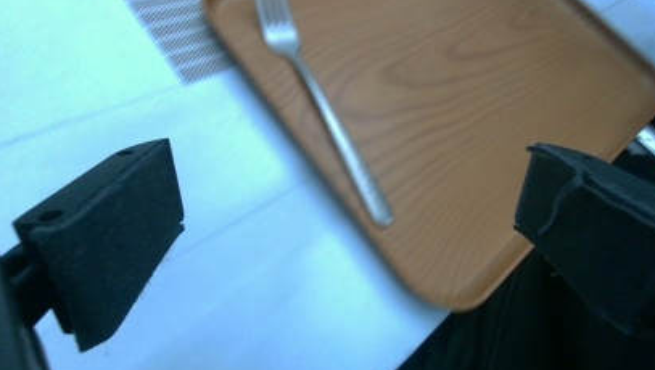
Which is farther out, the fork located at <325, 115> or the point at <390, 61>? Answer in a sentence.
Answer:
The point at <390, 61> is the farther one.
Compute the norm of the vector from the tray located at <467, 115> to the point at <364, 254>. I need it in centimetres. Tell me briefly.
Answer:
14.0 centimeters or so.
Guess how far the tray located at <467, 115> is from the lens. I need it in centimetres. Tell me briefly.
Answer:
26.0 centimeters, roughly.
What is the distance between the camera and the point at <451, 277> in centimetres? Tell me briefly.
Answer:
Approximately 19.7 centimeters.
